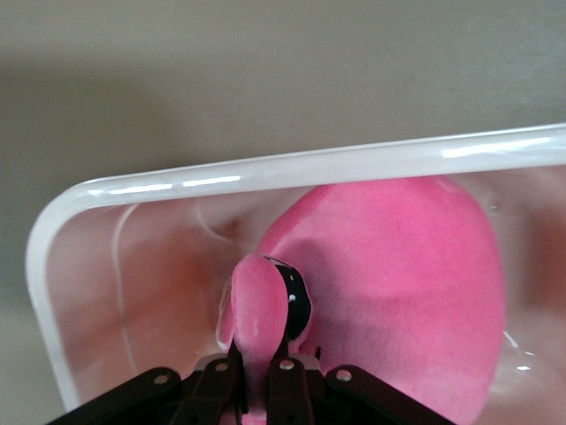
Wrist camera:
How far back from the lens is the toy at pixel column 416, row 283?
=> 16.4 cm
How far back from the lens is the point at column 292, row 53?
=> 25.3 cm
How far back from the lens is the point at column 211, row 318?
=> 31.1 cm
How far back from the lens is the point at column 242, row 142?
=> 27.6 cm
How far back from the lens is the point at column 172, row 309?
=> 27.3 cm
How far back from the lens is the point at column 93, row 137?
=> 30.5 cm
